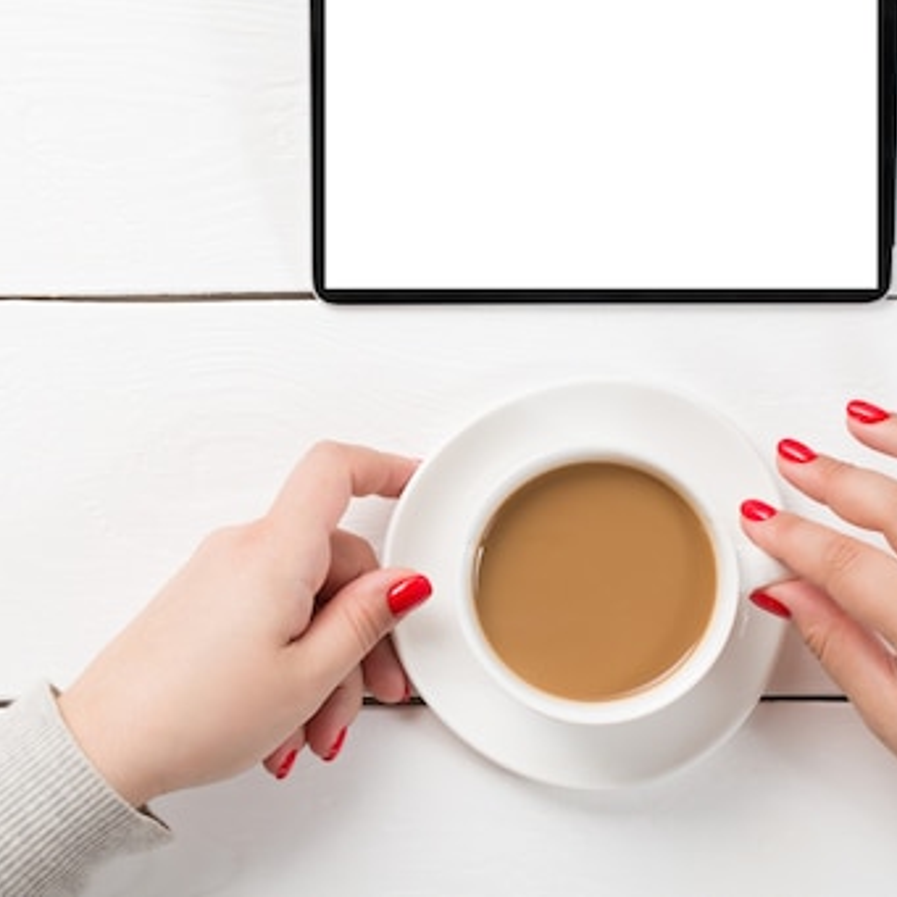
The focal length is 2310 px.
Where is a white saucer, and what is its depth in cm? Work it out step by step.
Pixel: (469, 498)
Edges: (564, 782), (595, 382)
Apparent span = √((595 − 564)² + (782 − 382)²) = 401 px
Physical span ≈ 16.8 cm
Depth = focal length × physical span ÷ apparent span = 2310 × 16.8 ÷ 401 = 96.8 cm
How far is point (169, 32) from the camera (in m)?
1.00
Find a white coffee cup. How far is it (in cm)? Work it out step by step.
Pixel: (711, 632)
Edges: (461, 614), (774, 564)
Apparent span = √((774 − 461)² + (614 − 564)²) = 317 px
Physical span ≈ 12.9 cm
Depth = focal length × physical span ÷ apparent span = 2310 × 12.9 ÷ 317 = 94.0 cm
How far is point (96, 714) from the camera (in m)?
0.92
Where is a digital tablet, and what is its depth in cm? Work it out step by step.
Pixel: (606, 114)
Edges: (316, 114), (895, 109)
Apparent span = √((895 − 316)² + (114 − 109)²) = 579 px
Physical span ≈ 24.5 cm
Depth = focal length × physical span ÷ apparent span = 2310 × 24.5 ÷ 579 = 97.7 cm
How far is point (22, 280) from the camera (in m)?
0.99
